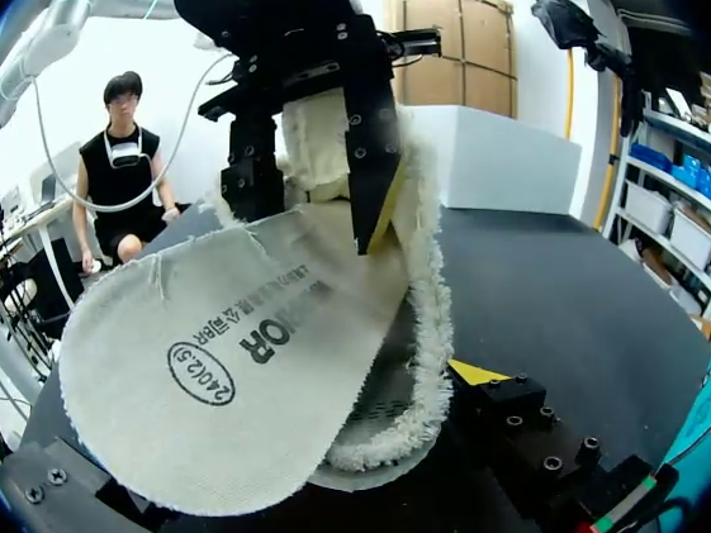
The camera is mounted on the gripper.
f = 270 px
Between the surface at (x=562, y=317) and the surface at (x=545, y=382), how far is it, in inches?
2.9
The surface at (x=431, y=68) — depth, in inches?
43.2
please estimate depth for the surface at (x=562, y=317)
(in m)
0.156
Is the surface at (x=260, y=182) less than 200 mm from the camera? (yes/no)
yes
